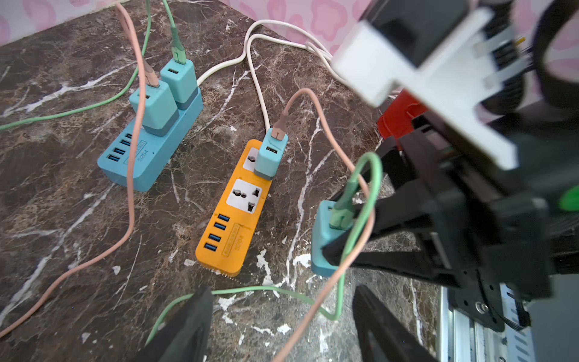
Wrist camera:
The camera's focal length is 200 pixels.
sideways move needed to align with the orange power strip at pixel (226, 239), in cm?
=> About 6.0 cm to the left, I think.
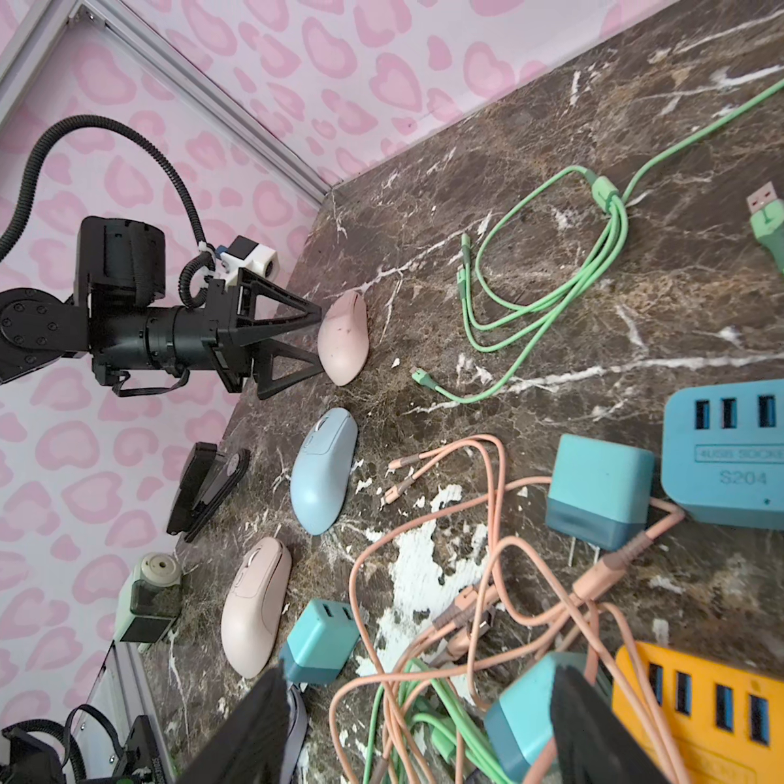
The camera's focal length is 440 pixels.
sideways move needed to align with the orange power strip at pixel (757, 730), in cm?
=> About 11.1 cm to the right, I think.
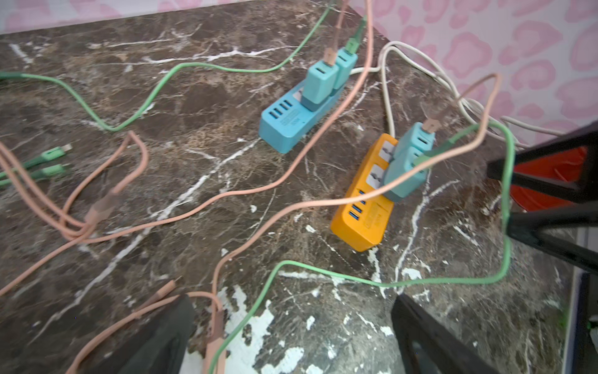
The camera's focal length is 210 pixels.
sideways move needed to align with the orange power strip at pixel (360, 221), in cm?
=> About 7.3 cm to the right, I think.
